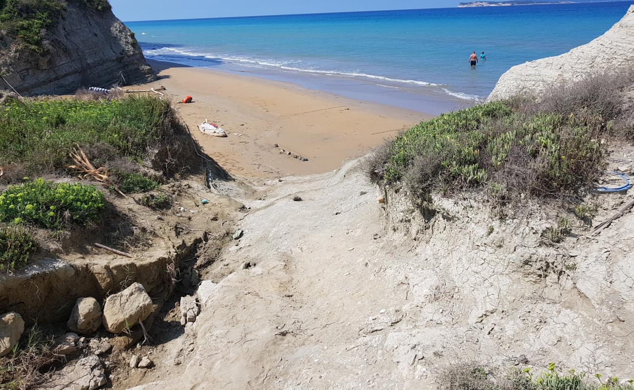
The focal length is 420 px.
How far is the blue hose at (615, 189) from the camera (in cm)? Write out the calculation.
Endpoints: (596, 188), (630, 188)
Actual span ~ 36.0 cm
Span in pixels = 630 - 596 = 34 px
Distance = focal length * actual span / span in pixels = 420 * 36.0 / 34 = 444.7 cm
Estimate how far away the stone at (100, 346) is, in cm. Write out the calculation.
Endpoints: (89, 346), (111, 346)
Actual span ~ 27.1 cm
Span in pixels = 111 - 89 = 22 px
Distance = focal length * actual span / span in pixels = 420 * 27.1 / 22 = 517.4 cm
